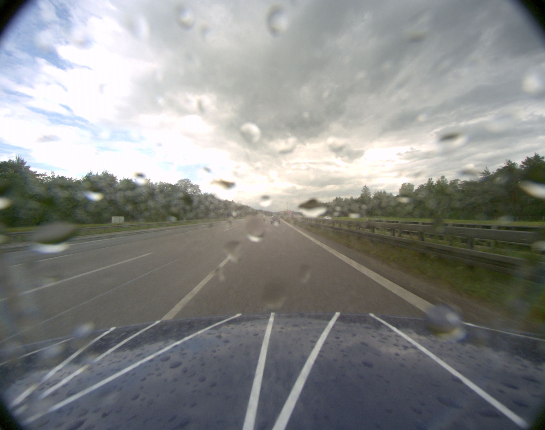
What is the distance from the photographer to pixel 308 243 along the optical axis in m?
10.8

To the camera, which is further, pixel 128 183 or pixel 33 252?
pixel 128 183

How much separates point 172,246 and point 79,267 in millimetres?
4535

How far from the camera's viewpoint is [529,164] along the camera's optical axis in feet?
120

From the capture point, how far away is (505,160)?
4155cm

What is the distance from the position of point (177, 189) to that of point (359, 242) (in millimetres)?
69565

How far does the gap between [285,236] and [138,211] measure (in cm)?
4276

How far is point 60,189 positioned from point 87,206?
4411mm

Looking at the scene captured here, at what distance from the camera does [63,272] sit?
20.4ft

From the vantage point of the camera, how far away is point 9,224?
2296cm

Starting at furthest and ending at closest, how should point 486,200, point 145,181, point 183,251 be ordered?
point 145,181 → point 486,200 → point 183,251

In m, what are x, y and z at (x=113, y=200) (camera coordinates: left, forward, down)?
(37.24, 44.65, -3.79)

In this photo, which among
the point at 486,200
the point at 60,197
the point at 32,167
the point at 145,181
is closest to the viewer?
the point at 60,197

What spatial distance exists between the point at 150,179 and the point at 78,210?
4576 cm

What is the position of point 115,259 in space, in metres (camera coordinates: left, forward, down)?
(6.60, 7.99, 1.76)

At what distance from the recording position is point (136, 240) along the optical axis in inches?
575

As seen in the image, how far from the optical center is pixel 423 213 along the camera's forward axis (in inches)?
2469

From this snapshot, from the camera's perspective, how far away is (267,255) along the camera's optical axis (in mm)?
7868

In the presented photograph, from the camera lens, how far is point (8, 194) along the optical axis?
2264cm

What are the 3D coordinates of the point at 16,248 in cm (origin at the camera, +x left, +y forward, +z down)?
(1609, 1195, 198)

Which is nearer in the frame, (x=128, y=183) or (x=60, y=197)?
(x=60, y=197)

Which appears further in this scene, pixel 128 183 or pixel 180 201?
pixel 180 201

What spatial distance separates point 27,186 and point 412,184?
98.1 m
